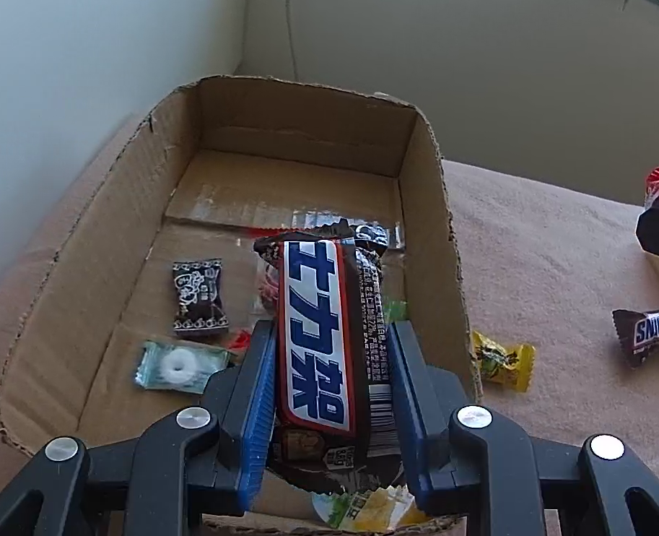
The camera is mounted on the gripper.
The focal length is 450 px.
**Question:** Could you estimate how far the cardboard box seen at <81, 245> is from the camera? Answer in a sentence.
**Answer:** The cardboard box seen at <81, 245> sits about 18.3 cm away.

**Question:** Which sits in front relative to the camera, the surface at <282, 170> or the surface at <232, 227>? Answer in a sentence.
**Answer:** The nearer one is the surface at <232, 227>.

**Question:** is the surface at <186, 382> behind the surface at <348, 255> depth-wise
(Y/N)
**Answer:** Y

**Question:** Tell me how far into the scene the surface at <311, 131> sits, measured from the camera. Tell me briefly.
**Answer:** Close to 30.8 cm.

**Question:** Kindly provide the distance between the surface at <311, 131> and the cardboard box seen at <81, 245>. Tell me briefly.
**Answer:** About 18.4 cm apart.

